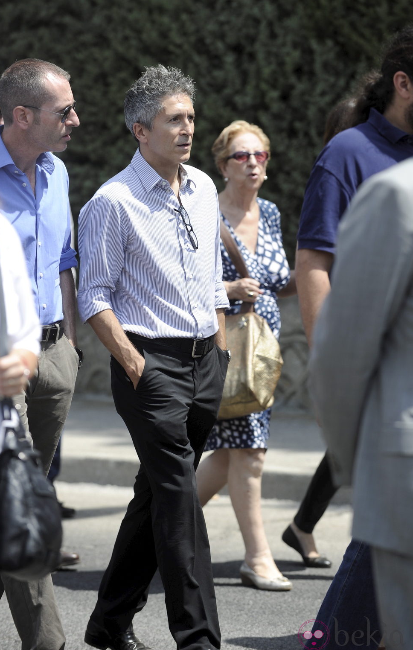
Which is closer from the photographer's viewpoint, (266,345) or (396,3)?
(266,345)

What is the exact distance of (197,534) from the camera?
265 inches

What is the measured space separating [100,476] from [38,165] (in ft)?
23.8

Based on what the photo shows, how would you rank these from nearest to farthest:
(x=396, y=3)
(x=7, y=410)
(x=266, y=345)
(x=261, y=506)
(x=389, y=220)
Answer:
(x=389, y=220) → (x=7, y=410) → (x=266, y=345) → (x=261, y=506) → (x=396, y=3)

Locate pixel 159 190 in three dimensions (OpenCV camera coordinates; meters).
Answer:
(-0.18, -0.51, 6.91)

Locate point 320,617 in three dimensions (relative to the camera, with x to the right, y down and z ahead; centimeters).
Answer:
(34, 88, 545)

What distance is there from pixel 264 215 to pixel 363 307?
6.37 m

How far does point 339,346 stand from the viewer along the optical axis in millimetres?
3627

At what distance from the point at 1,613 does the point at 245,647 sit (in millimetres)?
1258

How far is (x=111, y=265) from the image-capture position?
6695 mm

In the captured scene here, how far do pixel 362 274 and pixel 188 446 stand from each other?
10.8 ft

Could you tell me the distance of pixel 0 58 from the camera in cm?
2058

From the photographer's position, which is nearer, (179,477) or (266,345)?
(179,477)

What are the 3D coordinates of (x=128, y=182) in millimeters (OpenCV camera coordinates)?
(-296, -542, 6887)

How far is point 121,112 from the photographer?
64.5 ft

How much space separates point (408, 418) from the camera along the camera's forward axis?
3553 mm

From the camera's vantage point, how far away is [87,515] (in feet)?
38.7

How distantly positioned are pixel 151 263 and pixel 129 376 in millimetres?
434

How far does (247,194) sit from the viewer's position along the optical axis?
982cm

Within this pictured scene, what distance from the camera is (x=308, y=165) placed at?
18219 mm

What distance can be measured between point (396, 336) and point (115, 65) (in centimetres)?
1628

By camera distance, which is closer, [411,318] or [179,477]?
[411,318]

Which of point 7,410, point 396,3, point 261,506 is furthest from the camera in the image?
point 396,3
